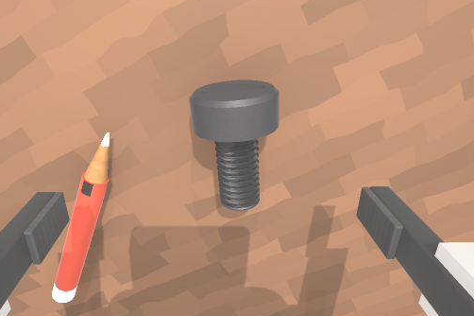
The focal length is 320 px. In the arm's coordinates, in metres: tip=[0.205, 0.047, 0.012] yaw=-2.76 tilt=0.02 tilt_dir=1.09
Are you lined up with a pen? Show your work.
Pen: pixel (82, 224)
Where the gripper would land: (212, 158)
Gap right in the image ≈ -0.056 m
Gap up in the image ≈ -0.025 m
Image right, in the arm's axes = (cos(yaw), sin(yaw)) = (cos(-2.76), sin(-2.76)) = (-0.928, -0.372)
Image up, in the arm's axes = (-sin(yaw), cos(yaw)) = (0.372, -0.928)
Move = gap right * image right + gap up * image up = -0.056 * (-0.928, -0.372) + (-0.025) * (0.372, -0.928) = (0.043, 0.044) m
Target = tip + move = (0.205, 0.047) + (0.043, 0.044) = (0.248, 0.091) m
Distance to move = sqrt(0.043^2 + 0.044^2) = 0.062 m
Lined up (within 0.02 m)? 0.062 >= 0.02, so no
